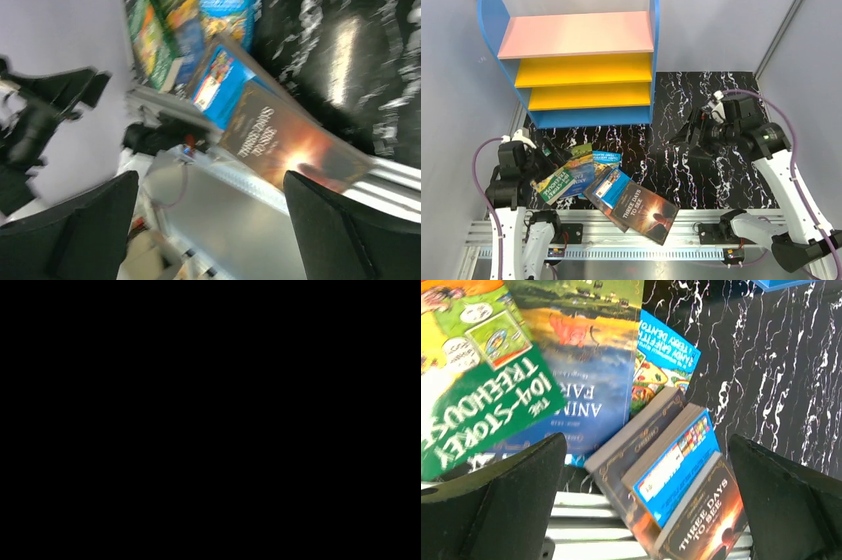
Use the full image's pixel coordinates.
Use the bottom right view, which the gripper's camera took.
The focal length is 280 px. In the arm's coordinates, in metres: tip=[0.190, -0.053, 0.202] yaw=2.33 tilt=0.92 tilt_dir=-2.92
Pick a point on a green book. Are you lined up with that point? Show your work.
Green book: at (471, 367)
Going straight down, the gripper lands at: (562, 401)
Gap right in the picture ≈ -0.072 m
Gap up in the picture ≈ 0.033 m
Picture right, in the arm's axes = (cos(yaw), sin(yaw)) = (cos(2.33), sin(2.33)) = (-0.688, 0.725)
Picture up, in the arm's axes = (-sin(yaw), cos(yaw)) = (-0.725, -0.688)
Move = gap right × picture right + gap up × picture up = -0.072 × (-0.688, 0.725) + 0.033 × (-0.725, -0.688) = (0.026, -0.075) m
New position = tip + move = (0.190, -0.053) + (0.026, -0.075) = (0.216, -0.128) m
Length of the move = √(0.026² + (-0.075)²) = 0.079 m
Lined up (within 0.02 m)? 0.079 ≥ 0.02, so no
